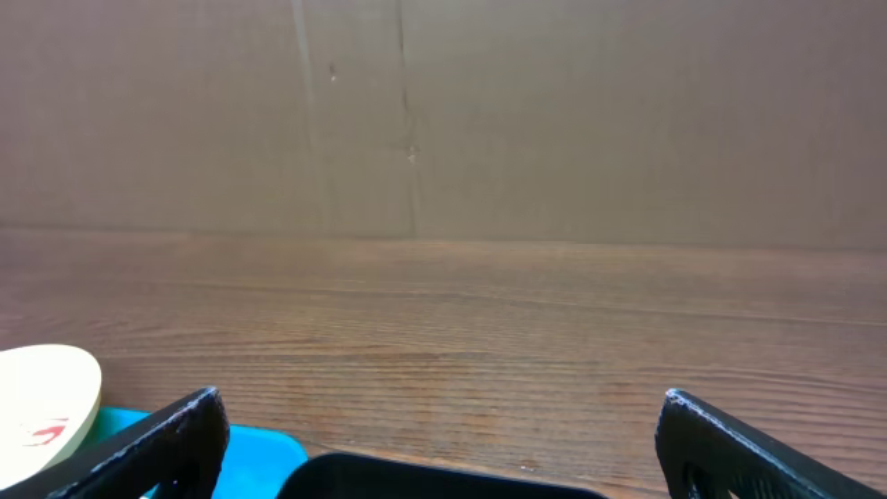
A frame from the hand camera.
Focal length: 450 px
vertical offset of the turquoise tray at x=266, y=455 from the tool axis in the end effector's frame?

18.8 centimeters down.

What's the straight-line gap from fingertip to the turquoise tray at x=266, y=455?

26.8 centimeters.

